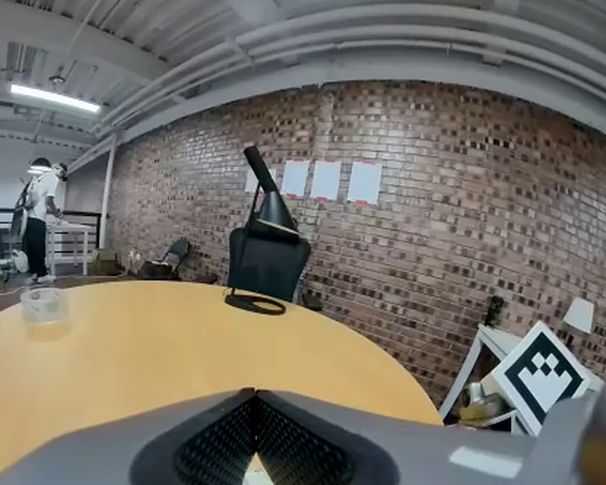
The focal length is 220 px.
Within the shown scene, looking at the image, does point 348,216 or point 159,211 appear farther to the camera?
point 159,211

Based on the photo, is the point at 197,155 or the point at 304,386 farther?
the point at 197,155

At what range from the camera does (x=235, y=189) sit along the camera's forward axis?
220.9 centimetres

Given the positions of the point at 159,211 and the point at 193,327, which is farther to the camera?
the point at 159,211

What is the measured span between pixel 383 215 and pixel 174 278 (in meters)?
2.206

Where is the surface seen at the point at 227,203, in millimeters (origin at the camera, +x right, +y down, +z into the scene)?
(-780, -426, 2239)

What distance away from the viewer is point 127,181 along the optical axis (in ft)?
10.640

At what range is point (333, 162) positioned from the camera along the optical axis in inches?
71.64

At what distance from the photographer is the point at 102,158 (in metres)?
3.667

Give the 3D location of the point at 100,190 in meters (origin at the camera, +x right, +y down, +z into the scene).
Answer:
(-4.259, -1.357, 3.573)

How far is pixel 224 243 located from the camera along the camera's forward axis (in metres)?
2.219

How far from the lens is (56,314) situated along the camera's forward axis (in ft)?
0.909

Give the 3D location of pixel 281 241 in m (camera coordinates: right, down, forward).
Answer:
(-0.142, -0.007, 1.454)

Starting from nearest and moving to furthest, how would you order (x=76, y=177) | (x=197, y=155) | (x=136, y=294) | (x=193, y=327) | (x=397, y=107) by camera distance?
(x=193, y=327)
(x=136, y=294)
(x=397, y=107)
(x=197, y=155)
(x=76, y=177)

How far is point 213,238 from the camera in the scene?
2.281 meters

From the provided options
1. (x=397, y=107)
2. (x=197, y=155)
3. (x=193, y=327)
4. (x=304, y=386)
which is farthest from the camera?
(x=197, y=155)

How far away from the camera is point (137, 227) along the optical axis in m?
2.994

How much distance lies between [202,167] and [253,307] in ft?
7.598

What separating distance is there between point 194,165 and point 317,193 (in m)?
1.654

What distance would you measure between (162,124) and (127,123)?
1305 mm

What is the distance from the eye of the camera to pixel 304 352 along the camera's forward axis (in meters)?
0.486

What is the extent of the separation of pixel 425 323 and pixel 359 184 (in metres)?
1.115

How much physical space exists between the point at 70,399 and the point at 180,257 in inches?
92.53
